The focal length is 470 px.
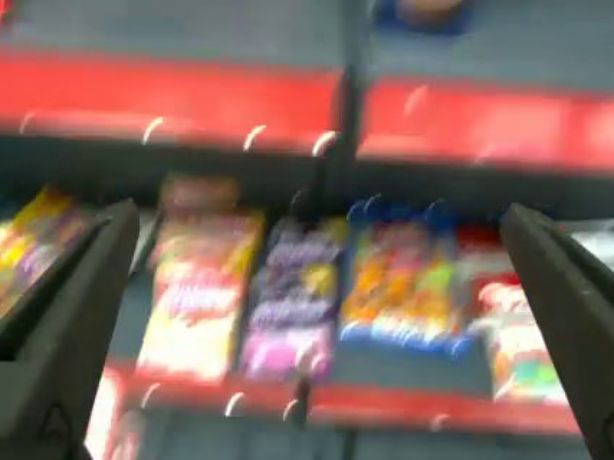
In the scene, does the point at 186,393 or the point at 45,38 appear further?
the point at 186,393

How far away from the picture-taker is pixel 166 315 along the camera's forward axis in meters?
0.604

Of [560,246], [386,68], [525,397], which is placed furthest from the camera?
[525,397]

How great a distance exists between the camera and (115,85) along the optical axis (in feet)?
0.889

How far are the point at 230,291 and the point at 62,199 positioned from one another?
352 millimetres

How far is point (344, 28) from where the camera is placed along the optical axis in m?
0.310

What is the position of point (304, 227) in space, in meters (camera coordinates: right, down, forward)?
(-0.005, -0.002, 0.724)

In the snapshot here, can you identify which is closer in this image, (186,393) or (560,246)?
(560,246)

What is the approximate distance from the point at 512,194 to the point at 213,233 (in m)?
0.460

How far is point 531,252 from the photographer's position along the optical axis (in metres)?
0.115

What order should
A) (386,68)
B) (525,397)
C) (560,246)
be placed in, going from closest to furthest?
(560,246)
(386,68)
(525,397)

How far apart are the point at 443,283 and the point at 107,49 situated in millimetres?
522

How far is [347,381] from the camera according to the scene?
583mm

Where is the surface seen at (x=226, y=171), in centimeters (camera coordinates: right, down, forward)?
(-12.3, -8.8, 71.5)

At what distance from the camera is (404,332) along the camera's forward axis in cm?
59.6

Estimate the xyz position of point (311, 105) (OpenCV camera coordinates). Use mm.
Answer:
(2, -71, 270)

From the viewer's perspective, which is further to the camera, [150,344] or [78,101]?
[150,344]

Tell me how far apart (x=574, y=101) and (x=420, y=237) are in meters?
0.444

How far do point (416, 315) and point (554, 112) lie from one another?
39.0cm

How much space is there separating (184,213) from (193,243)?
8.5 centimetres

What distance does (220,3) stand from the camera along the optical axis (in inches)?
12.97

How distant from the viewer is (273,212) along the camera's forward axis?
2.474ft

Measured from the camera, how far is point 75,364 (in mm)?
86
